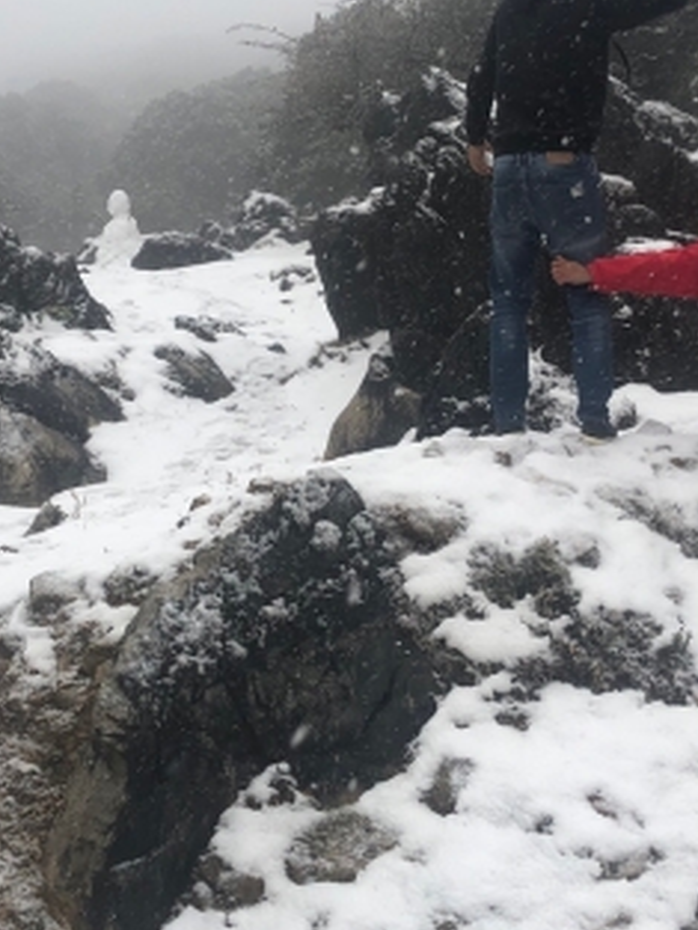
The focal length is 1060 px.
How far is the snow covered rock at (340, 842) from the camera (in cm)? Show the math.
Edges: (294, 883), (373, 819)
Physical size: about 33.8 cm
Apparent size = sqrt((373 - 294)^2 + (883 - 819)^2) = 102 px
Depth = focal length * physical size / apparent size = 1060 * 33.8 / 102 = 351.3 cm
